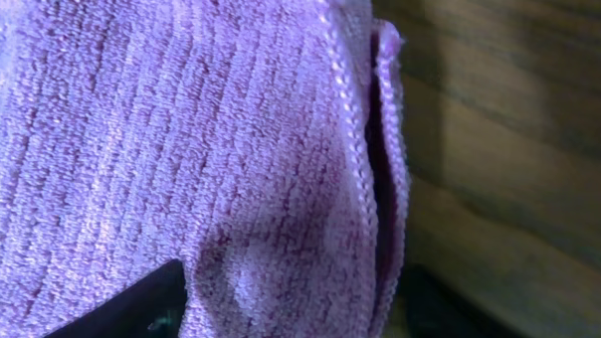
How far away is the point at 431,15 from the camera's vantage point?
95 mm

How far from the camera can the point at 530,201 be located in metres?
0.092

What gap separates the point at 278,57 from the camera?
0.101 meters

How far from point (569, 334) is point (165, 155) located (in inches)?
5.17

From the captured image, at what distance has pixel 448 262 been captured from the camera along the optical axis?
0.096 m

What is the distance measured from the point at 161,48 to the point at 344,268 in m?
0.091

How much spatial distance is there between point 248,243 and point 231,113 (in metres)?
0.042

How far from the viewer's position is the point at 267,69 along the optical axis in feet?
0.331

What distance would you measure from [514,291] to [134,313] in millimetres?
100

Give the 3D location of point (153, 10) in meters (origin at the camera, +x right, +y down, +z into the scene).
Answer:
(-0.048, -0.052, 0.103)

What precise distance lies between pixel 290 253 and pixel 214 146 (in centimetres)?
4.2

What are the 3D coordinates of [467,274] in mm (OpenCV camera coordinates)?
(49, 31, 95)

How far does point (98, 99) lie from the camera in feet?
0.355

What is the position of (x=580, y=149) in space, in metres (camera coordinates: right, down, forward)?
(0.077, -0.005, 0.090)

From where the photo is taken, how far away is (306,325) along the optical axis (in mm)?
100

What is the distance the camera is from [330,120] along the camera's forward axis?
96 mm

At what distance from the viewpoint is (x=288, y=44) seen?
0.100 m
